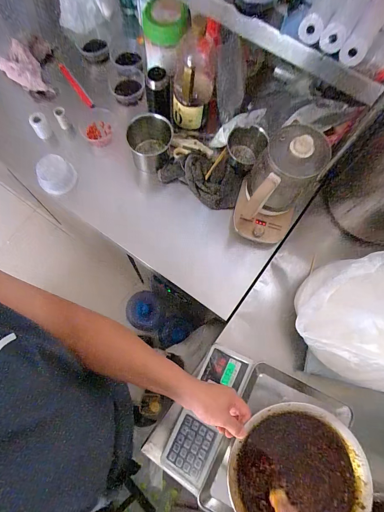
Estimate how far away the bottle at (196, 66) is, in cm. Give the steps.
Edges: (202, 16), (186, 130)
Physical span ≈ 31.0 cm
Span in pixels = √((202 - 186)² + (130 - 16)²) = 115 px
Focal length ≈ 260 px
Depth = focal length · physical span / span in pixels = 260 · 31.0 / 115 = 70.1 cm
